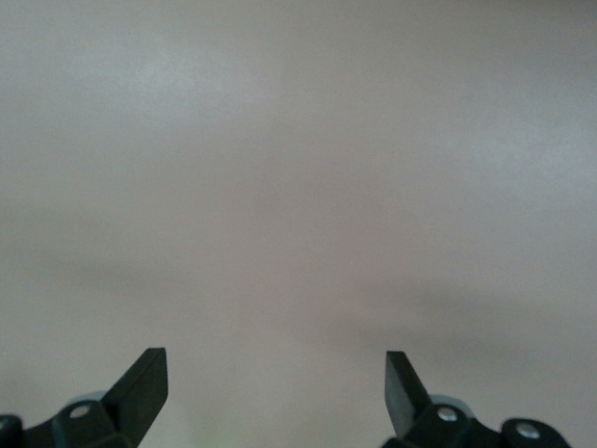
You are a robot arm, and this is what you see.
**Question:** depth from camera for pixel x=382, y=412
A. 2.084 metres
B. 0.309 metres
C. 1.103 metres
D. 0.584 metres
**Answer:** D

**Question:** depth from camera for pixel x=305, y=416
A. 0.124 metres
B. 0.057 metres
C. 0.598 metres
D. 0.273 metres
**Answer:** C

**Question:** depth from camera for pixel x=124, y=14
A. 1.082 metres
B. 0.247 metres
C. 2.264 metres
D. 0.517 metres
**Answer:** D

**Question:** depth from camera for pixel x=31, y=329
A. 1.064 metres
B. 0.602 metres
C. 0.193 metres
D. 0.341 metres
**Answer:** B

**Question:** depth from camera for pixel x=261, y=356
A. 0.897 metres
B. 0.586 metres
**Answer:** B

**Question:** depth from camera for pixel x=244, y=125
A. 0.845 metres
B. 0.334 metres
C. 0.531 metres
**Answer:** C

